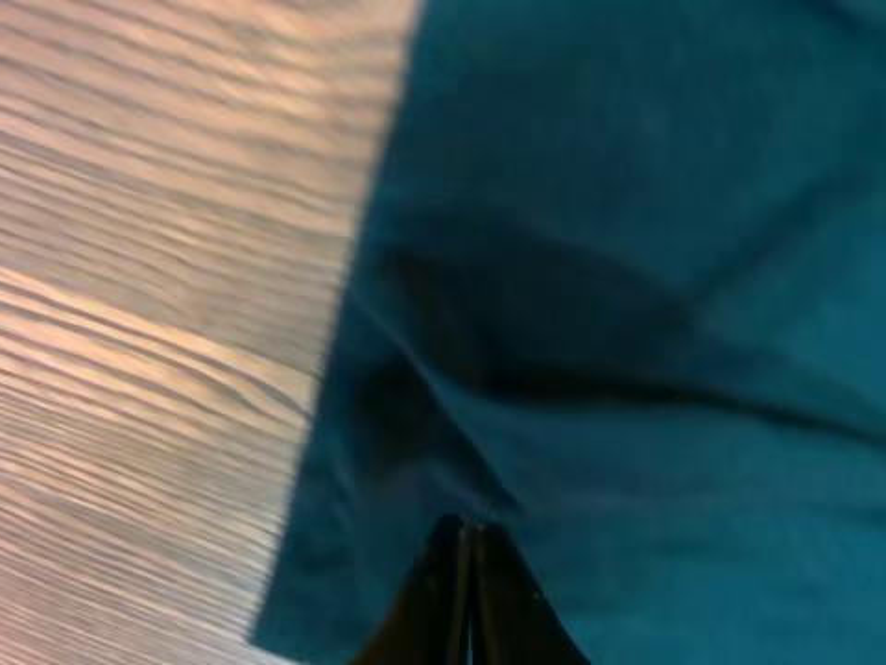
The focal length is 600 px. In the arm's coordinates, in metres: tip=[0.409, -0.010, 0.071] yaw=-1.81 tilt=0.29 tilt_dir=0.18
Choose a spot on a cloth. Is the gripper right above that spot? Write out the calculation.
Cloth: at (696, 361)
Spot straight below the gripper: (503, 399)
Error right in the picture ≈ 0.052 m
Error up in the picture ≈ 0.014 m
Picture right, in the arm's axes = (cos(yaw), sin(yaw)) = (cos(-1.81), sin(-1.81)) = (-0.237, -0.972)
Picture up, in the arm's axes = (-sin(yaw), cos(yaw)) = (0.972, -0.237)
Move = error right · picture right + error up · picture up = 0.052 · (-0.237, -0.972) + 0.014 · (0.972, -0.237) = (0.001, -0.054) m
Target = tip + move = (0.409, -0.010) + (0.001, -0.054) = (0.410, -0.064) m
Length of the move = √(0.001² + (-0.054)²) = 0.054 m
Lined up (within 0.02 m)? 0.054 ≥ 0.02, so no
